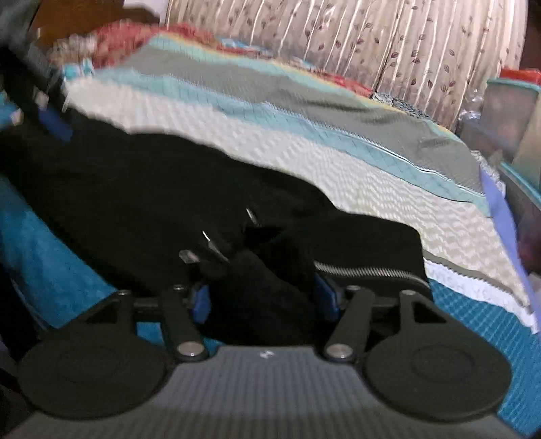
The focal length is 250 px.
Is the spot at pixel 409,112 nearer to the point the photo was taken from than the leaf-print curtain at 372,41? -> yes
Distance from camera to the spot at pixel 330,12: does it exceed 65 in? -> no
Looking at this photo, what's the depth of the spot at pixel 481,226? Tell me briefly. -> Around 16.8 in.
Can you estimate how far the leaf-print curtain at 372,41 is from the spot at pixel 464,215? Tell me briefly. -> roughly 42.8 in
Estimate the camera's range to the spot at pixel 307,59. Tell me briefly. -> Roughly 47.4 in from the viewpoint.
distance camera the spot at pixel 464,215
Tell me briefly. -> Somewhere near 17.8 in.
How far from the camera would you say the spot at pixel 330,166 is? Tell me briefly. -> Depth: 19.1 in.
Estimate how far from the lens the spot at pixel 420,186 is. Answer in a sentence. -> Its depth is about 20.3 in.
